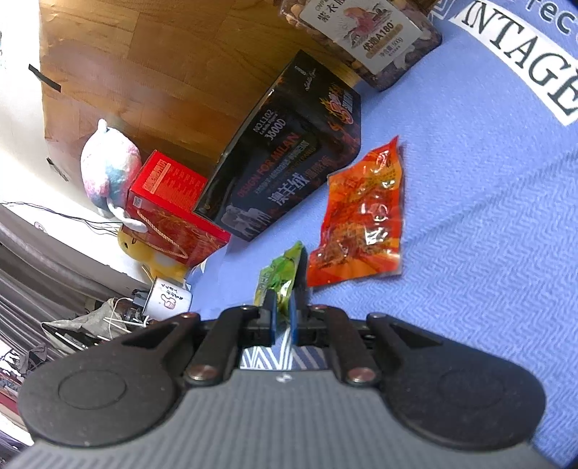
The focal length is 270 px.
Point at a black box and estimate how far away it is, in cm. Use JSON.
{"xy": [302, 132], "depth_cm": 19.5}
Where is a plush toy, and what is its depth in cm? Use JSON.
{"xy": [111, 163], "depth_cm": 37.9}
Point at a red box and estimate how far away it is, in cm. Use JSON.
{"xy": [165, 191], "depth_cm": 42.2}
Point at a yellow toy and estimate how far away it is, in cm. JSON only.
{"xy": [161, 266], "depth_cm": 60.7}
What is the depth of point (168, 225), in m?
0.455
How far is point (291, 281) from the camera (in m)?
0.163
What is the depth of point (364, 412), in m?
0.041
